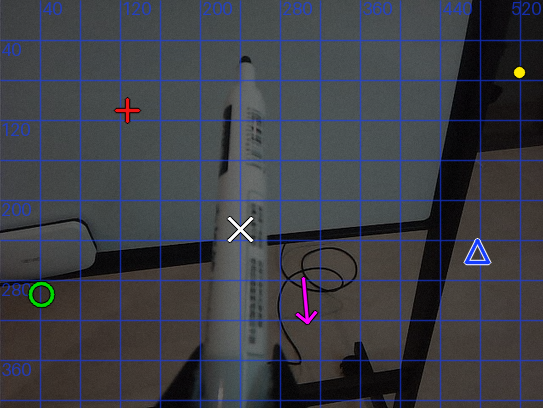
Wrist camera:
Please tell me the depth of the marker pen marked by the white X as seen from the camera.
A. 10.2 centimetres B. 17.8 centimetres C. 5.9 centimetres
A.
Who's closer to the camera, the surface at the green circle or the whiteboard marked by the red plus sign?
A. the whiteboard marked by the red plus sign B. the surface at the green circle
A.
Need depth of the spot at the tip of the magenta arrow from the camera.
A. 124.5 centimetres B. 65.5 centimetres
A.
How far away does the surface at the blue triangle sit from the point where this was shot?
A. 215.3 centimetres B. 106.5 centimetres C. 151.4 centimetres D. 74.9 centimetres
C.
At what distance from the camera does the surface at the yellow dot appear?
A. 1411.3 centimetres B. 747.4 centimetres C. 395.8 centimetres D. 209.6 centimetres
D.
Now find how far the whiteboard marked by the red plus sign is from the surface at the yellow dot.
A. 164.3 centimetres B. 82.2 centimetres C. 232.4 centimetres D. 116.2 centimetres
C.
